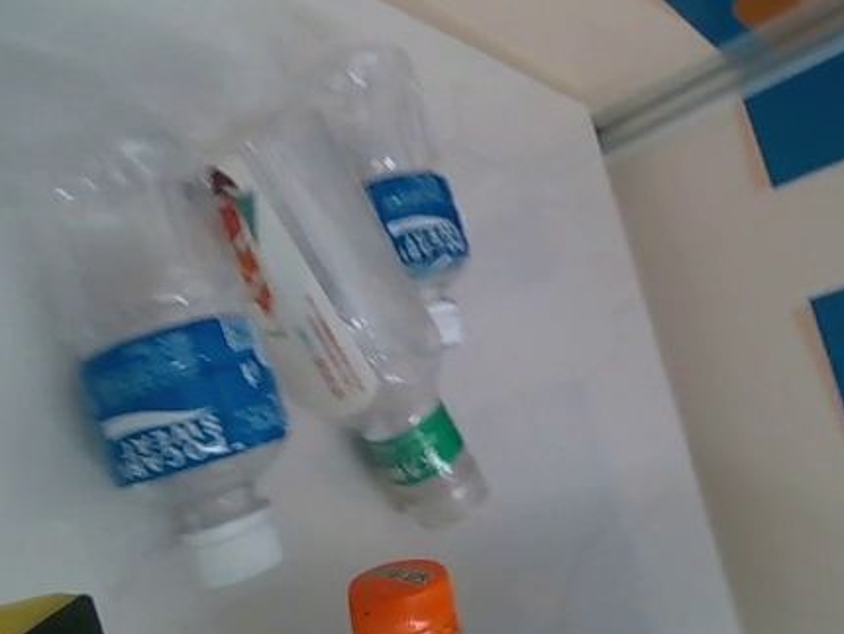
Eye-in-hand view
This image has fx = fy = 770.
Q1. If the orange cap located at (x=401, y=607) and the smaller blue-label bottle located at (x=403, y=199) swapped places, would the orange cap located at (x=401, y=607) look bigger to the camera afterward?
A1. No.

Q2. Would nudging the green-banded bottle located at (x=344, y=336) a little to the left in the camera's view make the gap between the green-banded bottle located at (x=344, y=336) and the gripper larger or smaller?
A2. Larger.

